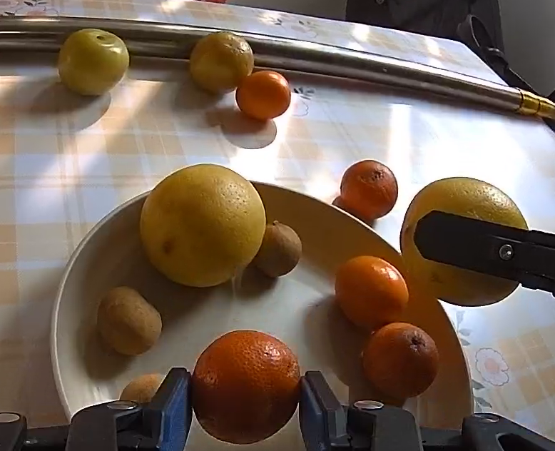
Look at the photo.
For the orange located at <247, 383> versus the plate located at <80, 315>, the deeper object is the plate.
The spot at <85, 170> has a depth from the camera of 28.8 cm.
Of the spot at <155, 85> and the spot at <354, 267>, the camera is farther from the spot at <155, 85>.
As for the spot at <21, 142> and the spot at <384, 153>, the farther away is the spot at <384, 153>.
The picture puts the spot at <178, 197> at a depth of 22.7 cm.
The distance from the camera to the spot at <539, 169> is 51.1 cm.
